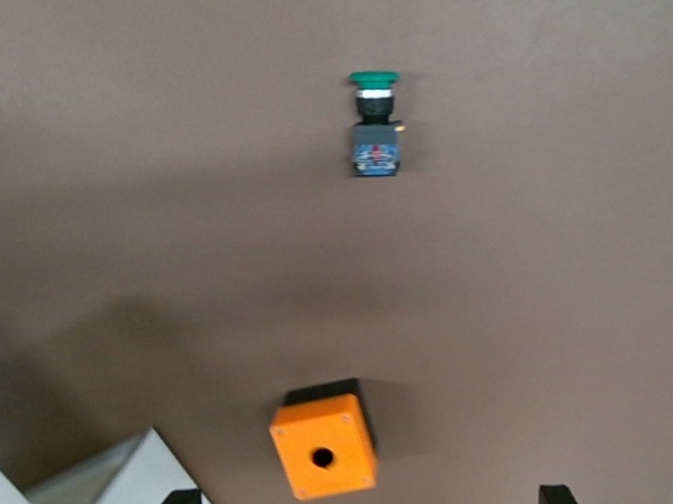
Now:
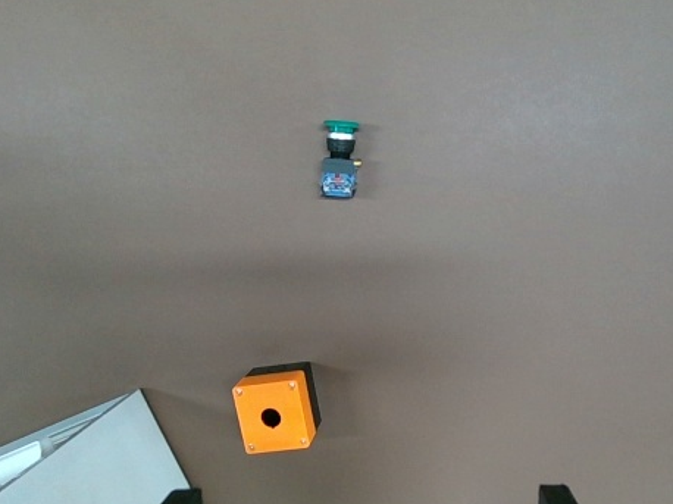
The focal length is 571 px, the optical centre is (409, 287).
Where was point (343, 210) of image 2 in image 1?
[385, 191]
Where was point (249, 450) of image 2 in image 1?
[299, 495]
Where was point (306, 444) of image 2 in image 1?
[369, 482]
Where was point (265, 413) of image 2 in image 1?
[314, 453]
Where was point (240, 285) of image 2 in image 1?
[261, 295]
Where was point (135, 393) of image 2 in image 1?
[150, 433]
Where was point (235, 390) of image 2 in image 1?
[274, 428]
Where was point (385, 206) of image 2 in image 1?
[439, 179]
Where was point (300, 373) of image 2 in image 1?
[351, 399]
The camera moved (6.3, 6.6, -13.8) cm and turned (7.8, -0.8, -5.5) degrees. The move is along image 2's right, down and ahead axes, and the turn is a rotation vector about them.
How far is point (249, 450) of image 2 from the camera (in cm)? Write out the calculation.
In image 1: (299, 495)
Lens distortion: small
Without the rotation = (299, 495) rotated by (-7.8, 0.8, 5.5) degrees = (276, 575)
Shift in y = 575 − 450 = 125 px
Pixels from centre = 575 − 287 = 288 px
Depth = (focal length × move down − pixels from centre × move ahead) ÷ shift = (571 × 6.6 − 288 × (-13.8)) ÷ 125 = (3768.6 − (-3974.4)) ÷ 125 = 7743 ÷ 125 = 61.9 cm
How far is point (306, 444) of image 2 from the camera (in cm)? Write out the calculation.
In image 1: (369, 482)
Lens distortion: small
Without the rotation = (369, 482) rotated by (-7.8, 0.8, 5.5) degrees = (351, 568)
Shift in y = 568 − 444 = 124 px
Pixels from centre = 568 − 287 = 281 px
Depth = (focal length × move down − pixels from centre × move ahead) ÷ shift = (571 × 6.6 − 281 × (-13.8)) ÷ 124 = (3768.6 − (-3877.8)) ÷ 124 = 7646.4 ÷ 124 = 61.7 cm
